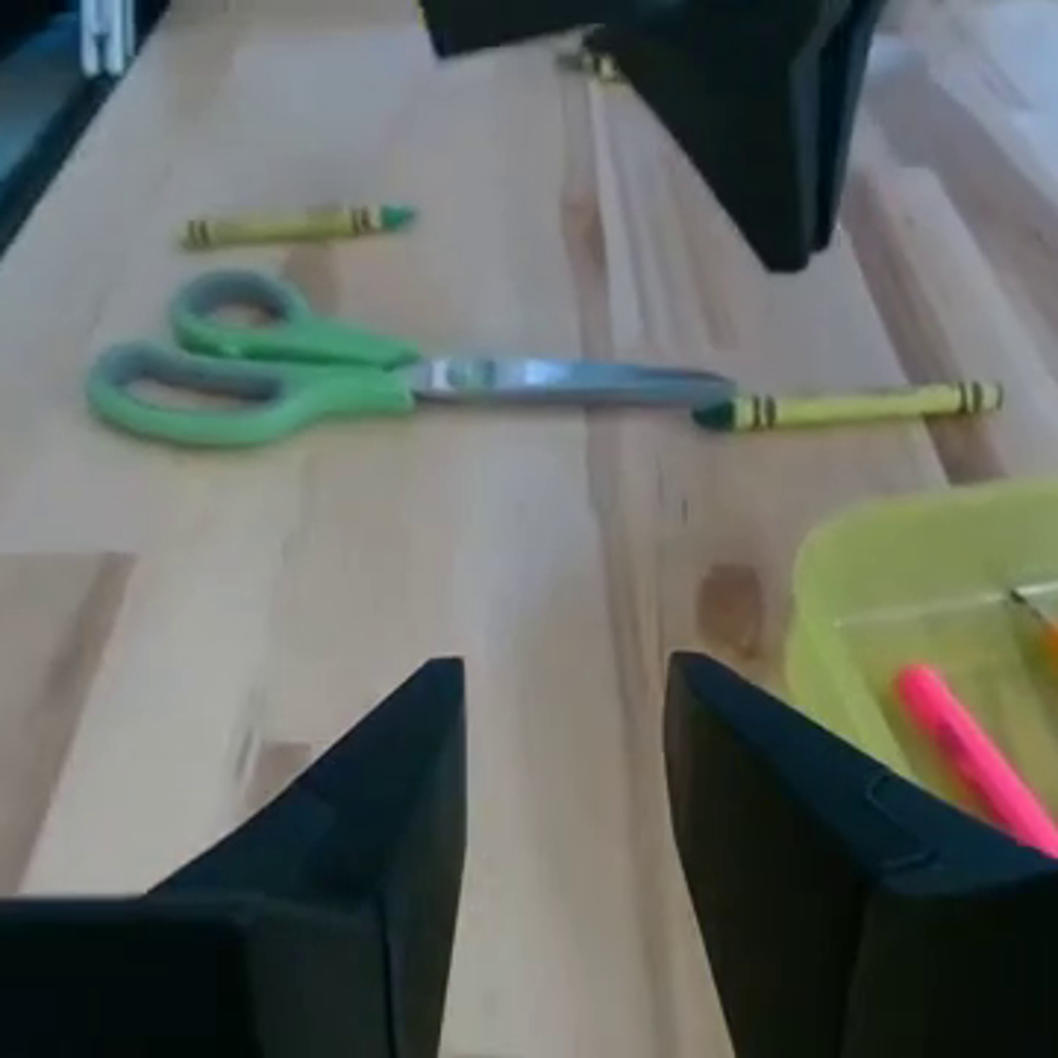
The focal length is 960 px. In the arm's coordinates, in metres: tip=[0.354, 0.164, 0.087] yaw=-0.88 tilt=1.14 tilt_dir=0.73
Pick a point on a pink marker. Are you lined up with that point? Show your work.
Pink marker: pixel (927, 695)
Where the gripper would land, going straight down: (576, 986)
Gap right in the picture ≈ 0.080 m
Gap up in the picture ≈ 0.054 m
Picture right, in the arm's axes = (cos(yaw), sin(yaw)) = (cos(-0.88), sin(-0.88)) = (0.637, -0.771)
Picture up, in the arm's axes = (-sin(yaw), cos(yaw)) = (0.771, 0.637)
Move = gap right · picture right + gap up · picture up = 0.080 · (0.637, -0.771) + 0.054 · (0.771, 0.637) = (0.093, -0.027) m
Goal = tip + move = (0.354, 0.164) + (0.093, -0.027) = (0.447, 0.137) m
Length of the move = √(0.093² + (-0.027)²) = 0.097 m
Lined up (within 0.02 m)? 0.097 ≥ 0.02, so no
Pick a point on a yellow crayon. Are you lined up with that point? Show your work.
Yellow crayon: pixel (953, 398)
Where the gripper would land, going straight down: (576, 986)
Gap right in the picture ≈ 0.122 m
Gap up in the picture ≈ 0.159 m
Picture right, in the arm's axes = (cos(yaw), sin(yaw)) = (cos(-0.88), sin(-0.88)) = (0.637, -0.771)
Picture up, in the arm's axes = (-sin(yaw), cos(yaw)) = (0.771, 0.637)
Move = gap right · picture right + gap up · picture up = 0.122 · (0.637, -0.771) + 0.159 · (0.771, 0.637) = (0.200, 0.007) m
Goal = tip + move = (0.354, 0.164) + (0.200, 0.007) = (0.554, 0.171) m
Length of the move = √(0.200² + 0.007²) = 0.200 m
Lined up (within 0.02 m)? 0.200 ≥ 0.02, so no
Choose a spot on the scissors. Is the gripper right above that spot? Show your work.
Scissors: pixel (312, 368)
Where the gripper would land, going straight down: (576, 986)
Gap right in the picture ≈ -0.065 m
Gap up in the picture ≈ 0.173 m
Picture right, in the arm's axes = (cos(yaw), sin(yaw)) = (cos(-0.88), sin(-0.88)) = (0.637, -0.771)
Picture up, in the arm's axes = (-sin(yaw), cos(yaw)) = (0.771, 0.637)
Move = gap right · picture right + gap up · picture up = -0.065 · (0.637, -0.771) + 0.173 · (0.771, 0.637) = (0.092, 0.160) m
Goal = tip + move = (0.354, 0.164) + (0.092, 0.160) = (0.446, 0.324) m
Length of the move = √(0.092² + 0.160²) = 0.185 m
Lined up (within 0.02 m)? 0.185 ≥ 0.02, so no
